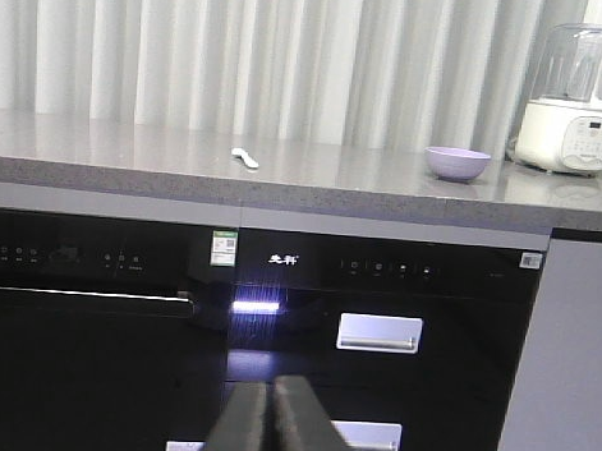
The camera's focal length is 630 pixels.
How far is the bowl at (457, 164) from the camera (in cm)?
122.7
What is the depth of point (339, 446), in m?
0.090
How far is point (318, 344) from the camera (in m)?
1.215
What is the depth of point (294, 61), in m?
1.637
